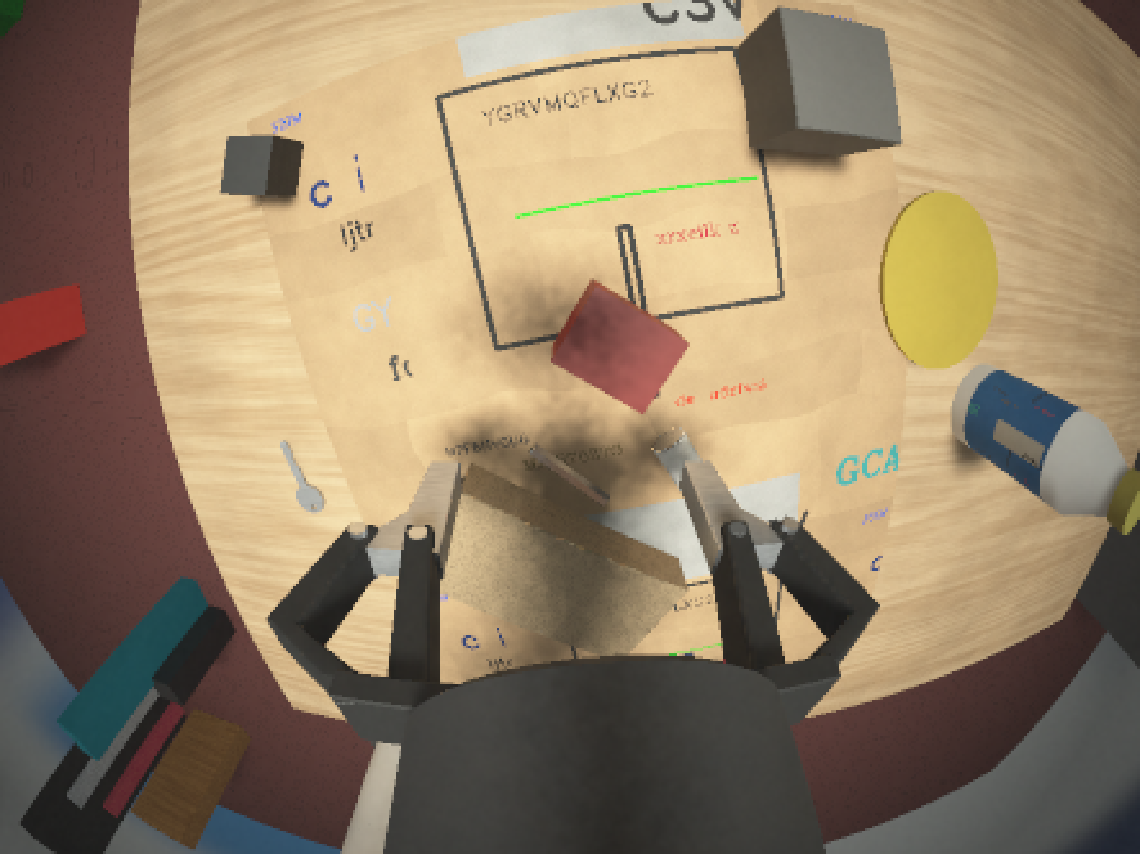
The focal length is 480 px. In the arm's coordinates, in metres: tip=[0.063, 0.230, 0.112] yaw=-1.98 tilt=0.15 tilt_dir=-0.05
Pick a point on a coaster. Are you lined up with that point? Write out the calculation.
Coaster: at (937, 279)
Going straight down, the gripper lands at: (570, 374)
Gap right in the picture ≈ 0.211 m
Gap up in the picture ≈ 0.064 m
Picture right, in the arm's axes = (cos(yaw), sin(yaw)) = (cos(-1.98), sin(-1.98)) = (-0.398, -0.917)
Picture up, in the arm's axes = (-sin(yaw), cos(yaw)) = (0.917, -0.398)
Move = gap right × picture right + gap up × picture up = 0.211 × (-0.398, -0.917) + 0.064 × (0.917, -0.398) = (-0.025, -0.219) m
Goal = tip + move = (0.063, 0.230) + (-0.025, -0.219) = (0.038, 0.011) m
Length of the move = √((-0.025)² + (-0.219)²) = 0.220 m
Lined up (within 0.02 m)? 0.220 ≥ 0.02, so no
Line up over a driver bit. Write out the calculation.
Driver bit: at (570, 474)
Going straight down, the gripper lands at: (570, 374)
Gap right in the picture ≈ 0.002 m
Gap up in the picture ≈ -0.052 m
Picture right, in the arm's axes = (cos(yaw), sin(yaw)) = (cos(-1.98), sin(-1.98)) = (-0.398, -0.917)
Picture up, in the arm's axes = (-sin(yaw), cos(yaw)) = (0.917, -0.398)
Move = gap right × picture right + gap up × picture up = 0.002 × (-0.398, -0.917) + (-0.052) × (0.917, -0.398) = (-0.048, 0.019) m
Goal = tip + move = (0.063, 0.230) + (-0.048, 0.019) = (0.015, 0.249) m
Length of the move = √((-0.048)² + 0.019²) = 0.052 m
Lined up to begin with (within 0.02 m)? 0.052 ≥ 0.02, so no
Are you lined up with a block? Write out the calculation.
Block: at (618, 348)
Going straight down, the gripper lands at: (570, 374)
Gap right in the picture ≈ 0.019 m
Gap up in the picture ≈ 0.021 m
Picture right, in the arm's axes = (cos(yaw), sin(yaw)) = (cos(-1.98), sin(-1.98)) = (-0.398, -0.917)
Picture up, in the arm's axes = (-sin(yaw), cos(yaw)) = (0.917, -0.398)
Move = gap right × picture right + gap up × picture up = 0.019 × (-0.398, -0.917) + 0.021 × (0.917, -0.398) = (0.012, -0.026) m
Goal = tip + move = (0.063, 0.230) + (0.012, -0.026) = (0.075, 0.204) m
Length of the move = √(0.012² + (-0.026)²) = 0.029 m
Lined up (within 0.02 m)? 0.029 ≥ 0.02, so no
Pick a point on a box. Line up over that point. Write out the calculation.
Box: at (557, 569)
Going straight down, the gripper lands at: (570, 374)
Gap right in the picture ≈ -0.004 m
Gap up in the picture ≈ -0.096 m
Picture right, in the arm's axes = (cos(yaw), sin(yaw)) = (cos(-1.98), sin(-1.98)) = (-0.398, -0.917)
Picture up, in the arm's axes = (-sin(yaw), cos(yaw)) = (0.917, -0.398)
Move = gap right × picture right + gap up × picture up = -0.004 × (-0.398, -0.917) + (-0.096) × (0.917, -0.398) = (-0.086, 0.042) m
Goal = tip + move = (0.063, 0.230) + (-0.086, 0.042) = (-0.023, 0.272) m
Length of the move = √((-0.086)² + 0.042²) = 0.096 m
Lined up to begin with (within 0.02 m)? 0.096 ≥ 0.02, so no
